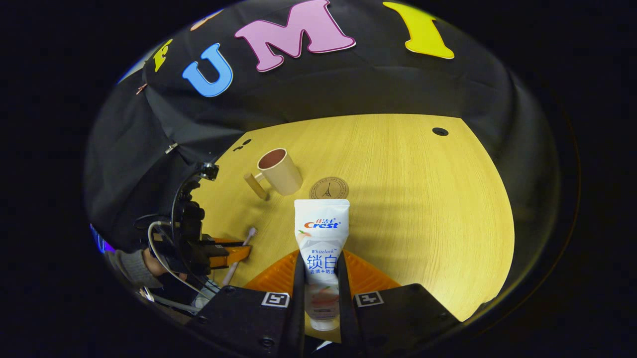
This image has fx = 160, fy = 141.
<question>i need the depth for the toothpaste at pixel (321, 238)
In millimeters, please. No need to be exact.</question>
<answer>130</answer>
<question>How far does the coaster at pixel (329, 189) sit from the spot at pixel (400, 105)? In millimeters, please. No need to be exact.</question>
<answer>433</answer>
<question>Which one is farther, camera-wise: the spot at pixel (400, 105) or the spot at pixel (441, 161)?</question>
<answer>spot at pixel (400, 105)</answer>
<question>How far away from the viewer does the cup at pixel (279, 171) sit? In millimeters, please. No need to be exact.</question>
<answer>339</answer>
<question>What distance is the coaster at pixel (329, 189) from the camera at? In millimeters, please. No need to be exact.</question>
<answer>354</answer>
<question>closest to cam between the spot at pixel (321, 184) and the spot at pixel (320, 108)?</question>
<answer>spot at pixel (321, 184)</answer>
